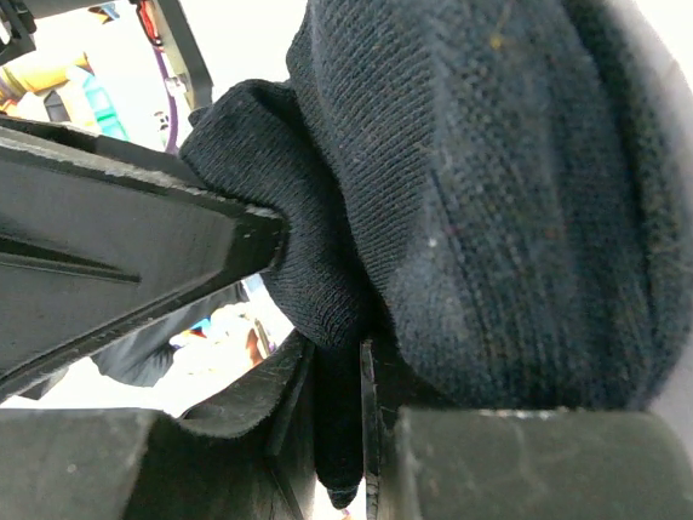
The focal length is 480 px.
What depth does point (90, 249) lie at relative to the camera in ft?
0.35

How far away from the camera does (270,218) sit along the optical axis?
11.2cm

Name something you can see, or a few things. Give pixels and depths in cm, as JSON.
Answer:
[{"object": "socks", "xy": [509, 189], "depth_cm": 7.2}]

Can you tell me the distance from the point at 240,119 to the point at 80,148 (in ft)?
0.27

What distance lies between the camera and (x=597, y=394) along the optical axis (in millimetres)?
75

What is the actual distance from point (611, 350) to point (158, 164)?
0.463 ft

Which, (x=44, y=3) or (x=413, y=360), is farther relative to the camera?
(x=44, y=3)

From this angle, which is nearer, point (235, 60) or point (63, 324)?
point (63, 324)

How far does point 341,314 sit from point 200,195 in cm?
4.2

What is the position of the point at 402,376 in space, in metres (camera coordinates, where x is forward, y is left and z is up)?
(0.091, -0.011, -0.022)

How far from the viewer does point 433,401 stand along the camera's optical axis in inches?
3.03

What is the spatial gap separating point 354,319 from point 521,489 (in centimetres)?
8.2

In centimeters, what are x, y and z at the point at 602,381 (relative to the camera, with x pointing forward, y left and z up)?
(7.5, -4.1, -2.0)

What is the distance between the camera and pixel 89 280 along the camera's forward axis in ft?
0.36

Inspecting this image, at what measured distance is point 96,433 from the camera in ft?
0.11

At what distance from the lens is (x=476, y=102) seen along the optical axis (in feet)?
0.24

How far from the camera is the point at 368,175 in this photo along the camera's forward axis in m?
0.10

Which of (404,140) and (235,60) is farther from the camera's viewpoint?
(235,60)
